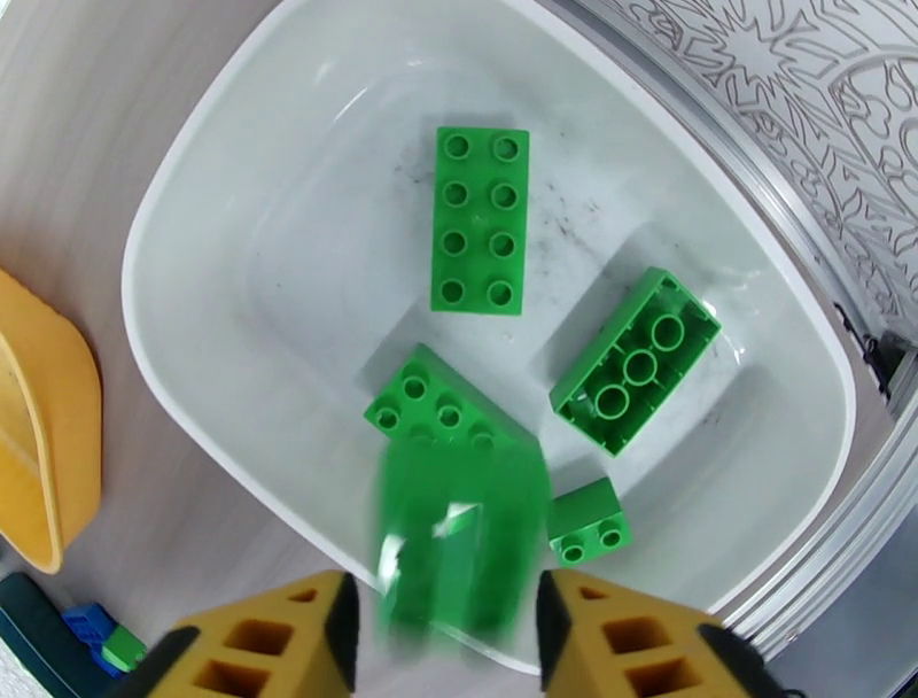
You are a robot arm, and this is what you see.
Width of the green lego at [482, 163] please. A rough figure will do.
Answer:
3 centimeters
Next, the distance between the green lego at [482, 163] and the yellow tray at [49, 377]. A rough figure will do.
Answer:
21 centimeters
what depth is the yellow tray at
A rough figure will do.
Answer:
16 centimeters
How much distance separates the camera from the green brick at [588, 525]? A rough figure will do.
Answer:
17 centimeters
